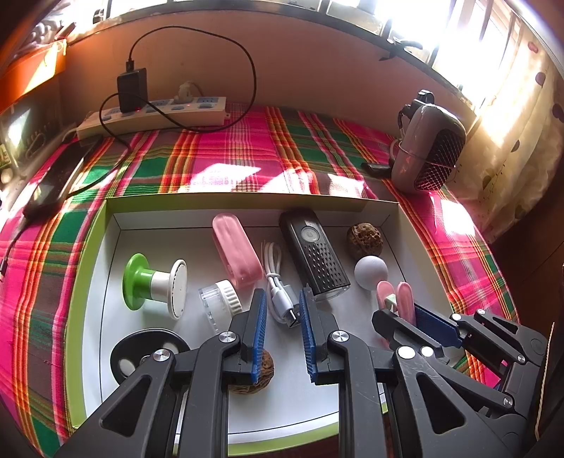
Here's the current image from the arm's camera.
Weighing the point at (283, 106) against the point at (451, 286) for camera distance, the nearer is the point at (451, 286).
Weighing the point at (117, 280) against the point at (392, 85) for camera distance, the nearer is the point at (117, 280).
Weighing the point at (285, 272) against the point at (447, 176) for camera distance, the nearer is the point at (285, 272).
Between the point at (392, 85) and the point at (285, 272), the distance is 46.7 centimeters.
